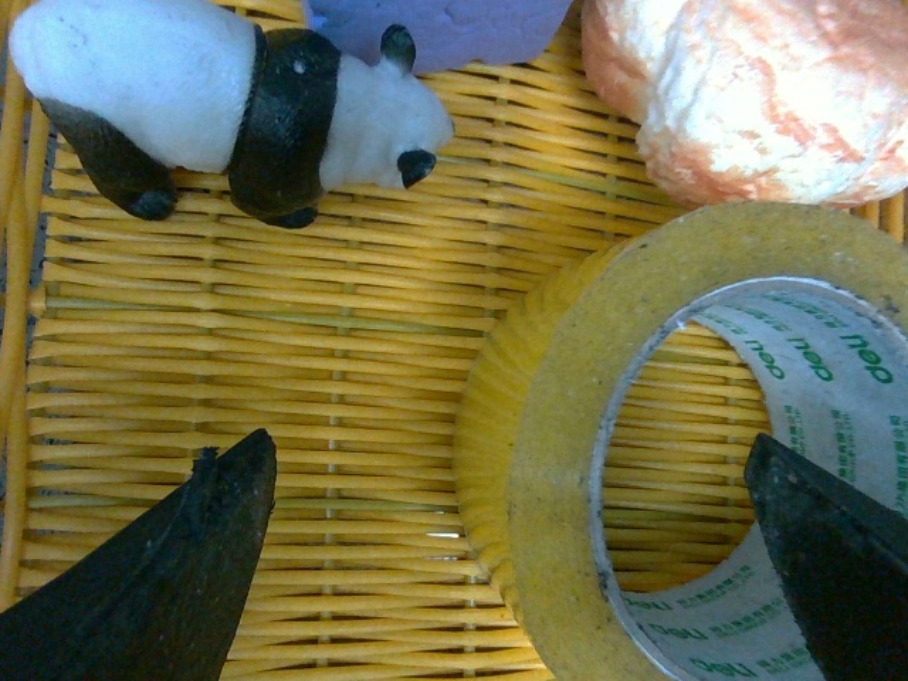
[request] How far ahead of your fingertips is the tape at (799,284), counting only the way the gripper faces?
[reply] 0.020 meters.
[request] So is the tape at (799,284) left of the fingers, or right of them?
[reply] Right.
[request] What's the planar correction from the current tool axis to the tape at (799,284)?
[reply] Right by 0.056 meters and up by 0.024 meters.
